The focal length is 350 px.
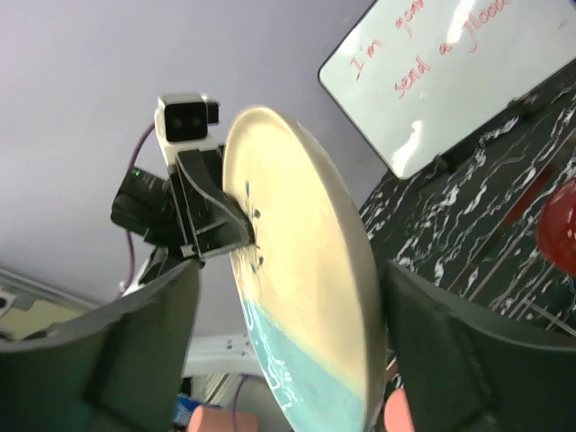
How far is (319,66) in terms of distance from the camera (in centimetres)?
74.4

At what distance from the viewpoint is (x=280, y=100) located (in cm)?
75.3

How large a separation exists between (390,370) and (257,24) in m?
0.67

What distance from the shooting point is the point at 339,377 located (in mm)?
171

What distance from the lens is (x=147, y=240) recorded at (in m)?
0.40

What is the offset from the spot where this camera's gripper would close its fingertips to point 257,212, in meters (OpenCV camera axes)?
(-0.021, -0.024, 0.090)

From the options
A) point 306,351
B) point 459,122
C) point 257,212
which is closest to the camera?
point 306,351

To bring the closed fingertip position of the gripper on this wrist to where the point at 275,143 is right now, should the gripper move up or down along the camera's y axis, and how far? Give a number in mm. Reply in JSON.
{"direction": "up", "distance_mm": 60}

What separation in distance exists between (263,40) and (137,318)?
73.0cm

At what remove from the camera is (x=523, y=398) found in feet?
0.19

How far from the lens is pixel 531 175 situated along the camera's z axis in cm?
50.5

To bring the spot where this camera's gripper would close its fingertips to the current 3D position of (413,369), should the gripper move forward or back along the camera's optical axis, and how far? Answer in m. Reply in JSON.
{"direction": "back", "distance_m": 0.046}

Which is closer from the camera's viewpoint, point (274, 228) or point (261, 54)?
point (274, 228)

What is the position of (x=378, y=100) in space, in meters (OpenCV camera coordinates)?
(0.170, -0.233, 0.686)

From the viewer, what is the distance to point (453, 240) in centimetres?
56.6

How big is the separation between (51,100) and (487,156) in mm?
804

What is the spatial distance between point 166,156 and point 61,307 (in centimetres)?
63.7

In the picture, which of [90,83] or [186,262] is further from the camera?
[90,83]

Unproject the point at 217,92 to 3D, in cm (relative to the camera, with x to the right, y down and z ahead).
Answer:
(-15.2, -26.2, 72.2)

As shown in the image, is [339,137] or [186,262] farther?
[339,137]

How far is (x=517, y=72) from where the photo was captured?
55.4cm

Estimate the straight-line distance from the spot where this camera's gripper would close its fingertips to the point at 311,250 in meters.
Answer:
0.03

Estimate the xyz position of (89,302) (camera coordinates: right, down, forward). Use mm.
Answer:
(-467, 192, 808)

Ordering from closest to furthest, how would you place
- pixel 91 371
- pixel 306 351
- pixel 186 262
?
1. pixel 91 371
2. pixel 186 262
3. pixel 306 351

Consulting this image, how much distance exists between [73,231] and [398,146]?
27.88 inches

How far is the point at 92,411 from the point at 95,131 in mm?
756

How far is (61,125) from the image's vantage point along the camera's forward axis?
0.69m
